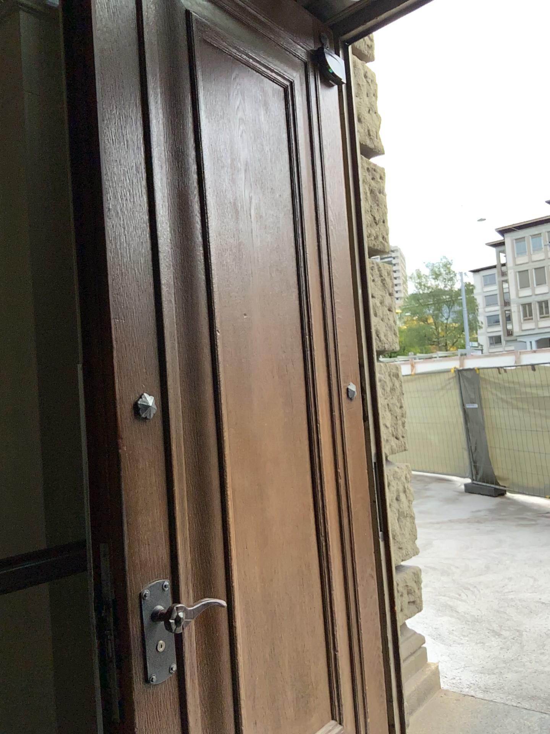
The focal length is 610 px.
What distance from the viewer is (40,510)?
2229 millimetres

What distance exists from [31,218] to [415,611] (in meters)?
3.37

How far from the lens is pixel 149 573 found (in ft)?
4.53

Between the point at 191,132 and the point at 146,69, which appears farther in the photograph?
the point at 191,132

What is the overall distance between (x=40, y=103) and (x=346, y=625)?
2163 millimetres

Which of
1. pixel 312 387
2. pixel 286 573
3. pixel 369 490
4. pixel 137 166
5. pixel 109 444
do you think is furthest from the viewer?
pixel 369 490

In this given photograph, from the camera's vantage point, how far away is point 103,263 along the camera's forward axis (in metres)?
1.38

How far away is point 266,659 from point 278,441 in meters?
0.60

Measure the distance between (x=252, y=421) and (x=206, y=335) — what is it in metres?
0.30

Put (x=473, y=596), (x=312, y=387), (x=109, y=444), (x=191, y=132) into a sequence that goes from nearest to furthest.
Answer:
(x=109, y=444) → (x=191, y=132) → (x=312, y=387) → (x=473, y=596)

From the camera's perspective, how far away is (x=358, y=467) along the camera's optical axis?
85.2 inches

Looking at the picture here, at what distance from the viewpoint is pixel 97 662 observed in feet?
4.41

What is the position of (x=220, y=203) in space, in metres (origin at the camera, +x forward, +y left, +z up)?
(1.71, 0.15, 0.45)

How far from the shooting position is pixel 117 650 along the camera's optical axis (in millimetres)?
1324

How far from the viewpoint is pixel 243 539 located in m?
1.65

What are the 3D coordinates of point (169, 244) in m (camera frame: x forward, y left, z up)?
(1.53, 0.27, 0.30)

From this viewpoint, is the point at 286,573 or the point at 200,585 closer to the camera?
the point at 200,585

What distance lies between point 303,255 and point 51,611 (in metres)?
1.54

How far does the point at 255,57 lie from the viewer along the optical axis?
1.90m

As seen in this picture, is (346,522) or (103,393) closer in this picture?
(103,393)

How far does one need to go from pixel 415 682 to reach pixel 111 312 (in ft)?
8.25

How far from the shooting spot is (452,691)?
296 centimetres

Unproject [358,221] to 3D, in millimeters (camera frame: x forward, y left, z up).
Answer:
(2418, -323, 568)
